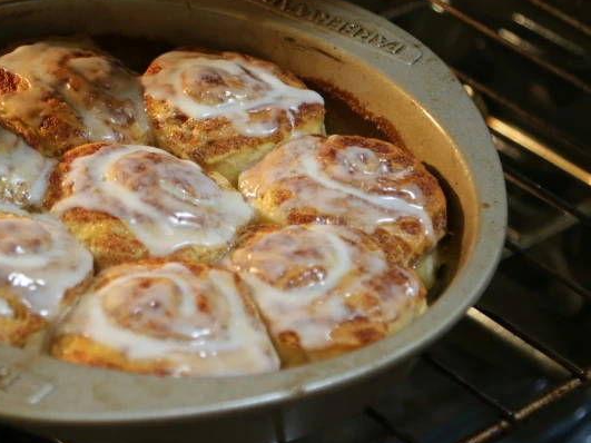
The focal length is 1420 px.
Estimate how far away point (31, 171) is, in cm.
51.8
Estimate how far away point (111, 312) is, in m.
0.455
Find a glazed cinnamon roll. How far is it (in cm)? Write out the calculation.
Location: (165, 322)
Edge pixels: (62, 320), (265, 328)
Size in the image = √((265 - 62)² + (328 - 320)²) = 203 px
True size ≈ 6.4 cm
Depth = focal length × true size / size in the image = 1420 × 6.4 / 203 = 44.8 cm
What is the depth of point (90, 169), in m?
0.513
